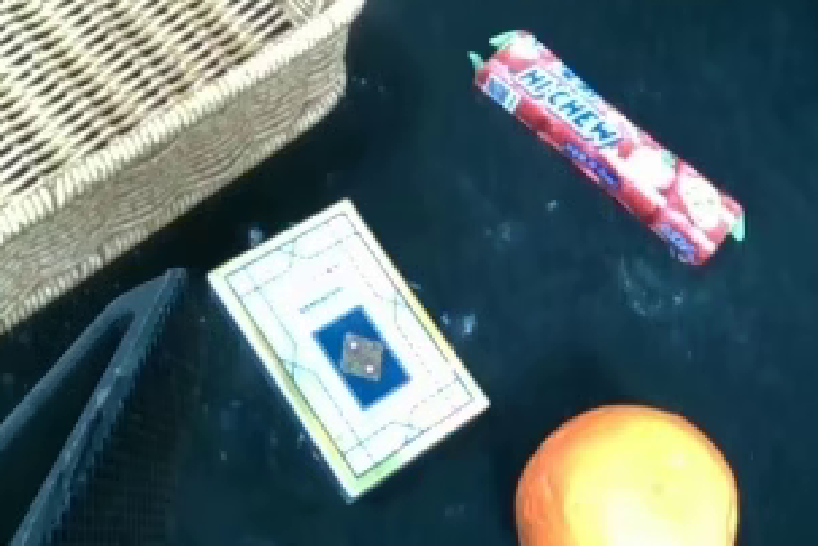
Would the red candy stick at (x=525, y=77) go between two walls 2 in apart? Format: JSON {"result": true}
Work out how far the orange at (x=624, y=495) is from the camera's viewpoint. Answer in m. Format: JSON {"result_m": 0.265}
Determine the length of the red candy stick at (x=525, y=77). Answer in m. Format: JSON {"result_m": 0.122}
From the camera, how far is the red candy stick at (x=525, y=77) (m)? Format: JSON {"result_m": 0.362}
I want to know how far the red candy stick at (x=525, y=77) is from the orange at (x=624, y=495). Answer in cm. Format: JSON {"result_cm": 18.3}
